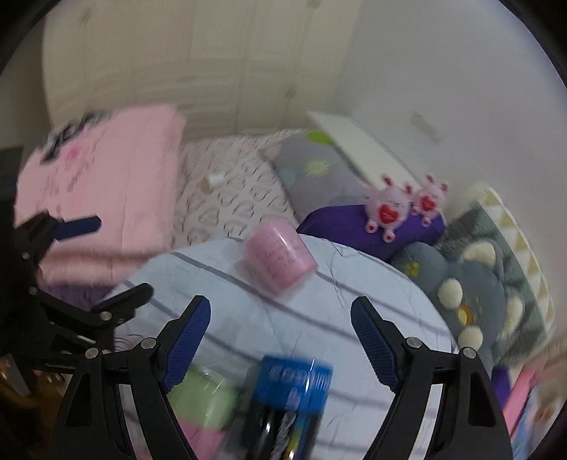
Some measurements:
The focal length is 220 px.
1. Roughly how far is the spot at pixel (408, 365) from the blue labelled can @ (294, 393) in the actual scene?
Straight-line distance, the spot at pixel (408, 365) to the blue labelled can @ (294, 393): 109 millimetres.
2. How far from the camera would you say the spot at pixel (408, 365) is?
The distance between the camera and the spot at pixel (408, 365) comes out to 61 millimetres.
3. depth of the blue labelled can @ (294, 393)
The estimated depth of the blue labelled can @ (294, 393) from the camera is 137 millimetres.
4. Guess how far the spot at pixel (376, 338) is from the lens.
The camera is separated from the spot at pixel (376, 338) by 80 millimetres.
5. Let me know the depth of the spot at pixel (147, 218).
The spot at pixel (147, 218) is at a depth of 536 millimetres.
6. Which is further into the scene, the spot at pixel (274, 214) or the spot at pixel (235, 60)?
Of the spot at pixel (274, 214) and the spot at pixel (235, 60), the more remote from the camera is the spot at pixel (235, 60).
